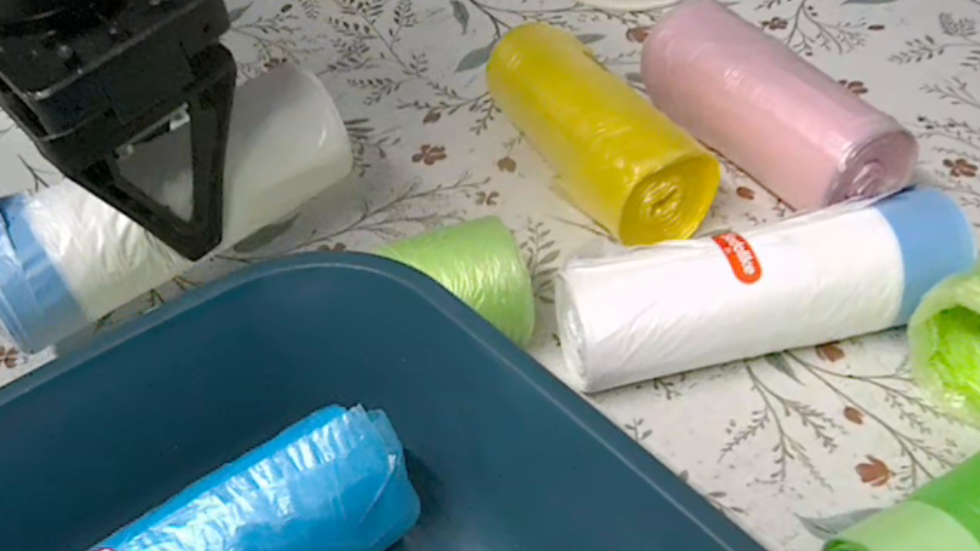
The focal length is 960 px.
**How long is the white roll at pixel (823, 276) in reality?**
15.1 cm

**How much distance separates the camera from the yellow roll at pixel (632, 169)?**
38.7 cm

